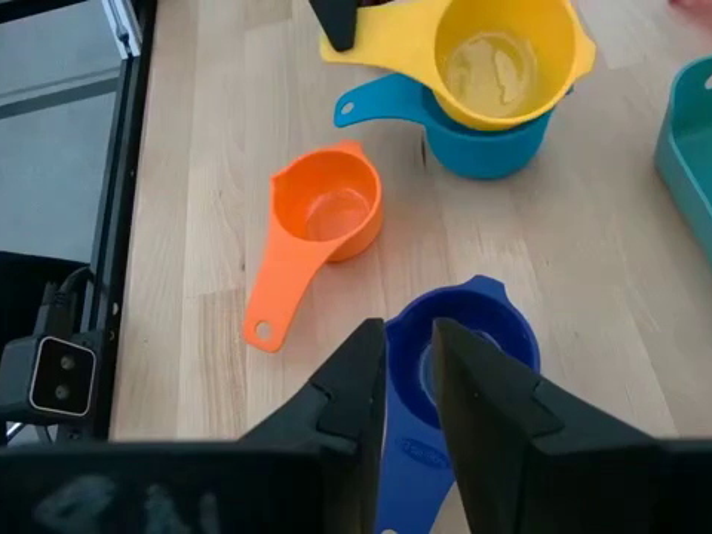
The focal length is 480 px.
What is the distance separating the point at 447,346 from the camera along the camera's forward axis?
88mm

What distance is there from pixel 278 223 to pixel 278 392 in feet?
0.328

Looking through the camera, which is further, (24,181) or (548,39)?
(24,181)

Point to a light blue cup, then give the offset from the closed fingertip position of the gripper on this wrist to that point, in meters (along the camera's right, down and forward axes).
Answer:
(482, 141), offset (0.062, -0.091, 0.167)

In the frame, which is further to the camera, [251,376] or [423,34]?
[251,376]

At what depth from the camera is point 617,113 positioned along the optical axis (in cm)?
31.9

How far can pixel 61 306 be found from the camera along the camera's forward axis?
0.308m

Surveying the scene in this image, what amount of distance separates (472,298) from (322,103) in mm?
212

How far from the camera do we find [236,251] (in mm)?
330

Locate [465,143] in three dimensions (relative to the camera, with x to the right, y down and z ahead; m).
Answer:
(0.065, -0.073, 0.280)

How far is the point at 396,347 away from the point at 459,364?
168 mm

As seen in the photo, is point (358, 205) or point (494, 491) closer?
point (494, 491)

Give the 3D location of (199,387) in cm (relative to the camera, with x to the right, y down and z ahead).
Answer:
(-9.5, 7.3, 29.0)

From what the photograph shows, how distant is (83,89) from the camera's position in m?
1.544

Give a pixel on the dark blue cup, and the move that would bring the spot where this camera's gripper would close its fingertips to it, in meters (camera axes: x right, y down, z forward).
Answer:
(518,335), offset (0.067, 0.016, 0.124)

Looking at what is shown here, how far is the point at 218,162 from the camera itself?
1.204 ft

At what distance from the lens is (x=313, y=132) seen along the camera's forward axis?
36.1cm

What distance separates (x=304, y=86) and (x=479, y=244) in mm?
196

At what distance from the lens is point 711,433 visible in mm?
232

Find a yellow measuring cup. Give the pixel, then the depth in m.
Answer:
[505, 60], 0.256 m
